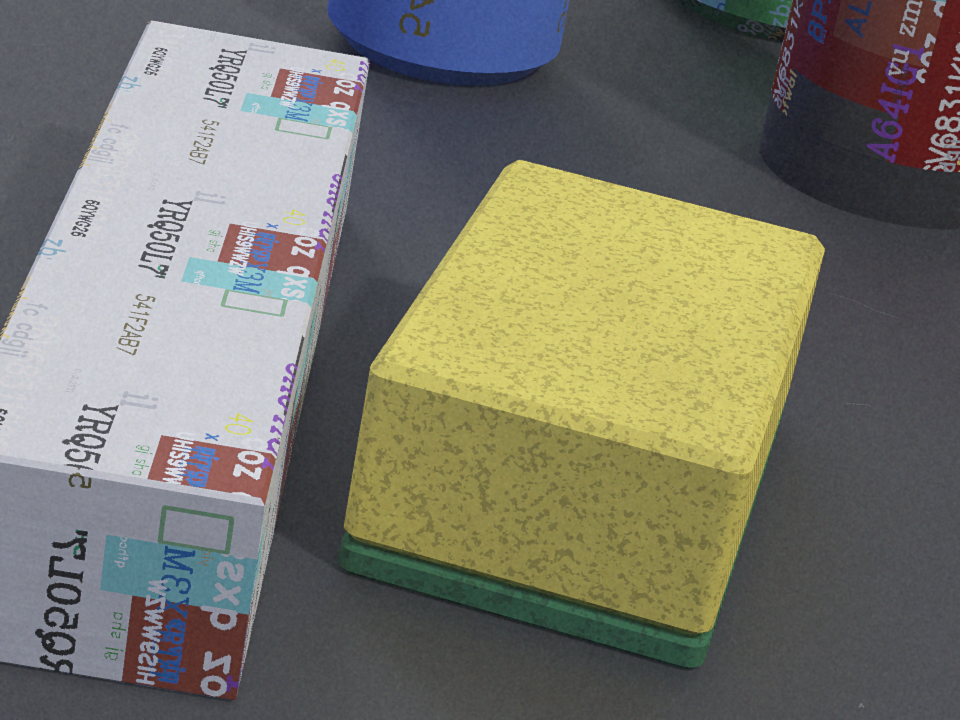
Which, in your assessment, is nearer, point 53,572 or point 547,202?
point 53,572

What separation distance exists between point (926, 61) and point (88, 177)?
0.214 metres

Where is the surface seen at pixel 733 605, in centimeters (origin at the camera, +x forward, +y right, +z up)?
(43.3, 4.4, -4.2)

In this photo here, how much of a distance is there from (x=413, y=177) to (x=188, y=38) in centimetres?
7.1

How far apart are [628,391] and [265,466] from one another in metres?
0.066

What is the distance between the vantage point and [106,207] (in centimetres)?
44.6

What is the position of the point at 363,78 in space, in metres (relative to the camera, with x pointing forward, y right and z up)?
(0.522, -0.024, 0.059)

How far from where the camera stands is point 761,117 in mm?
642

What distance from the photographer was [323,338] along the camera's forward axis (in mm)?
495

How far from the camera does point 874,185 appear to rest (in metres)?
0.592

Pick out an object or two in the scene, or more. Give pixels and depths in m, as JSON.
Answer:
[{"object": "box", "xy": [170, 359], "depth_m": 0.401}]

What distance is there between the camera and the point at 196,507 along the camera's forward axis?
0.369m

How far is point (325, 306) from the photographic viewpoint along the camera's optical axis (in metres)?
0.508

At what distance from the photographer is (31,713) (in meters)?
0.374

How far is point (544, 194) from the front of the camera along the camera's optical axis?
0.474m

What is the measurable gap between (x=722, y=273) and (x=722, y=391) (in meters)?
0.046

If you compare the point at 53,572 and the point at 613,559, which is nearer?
the point at 53,572

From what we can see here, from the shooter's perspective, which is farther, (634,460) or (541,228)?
(541,228)
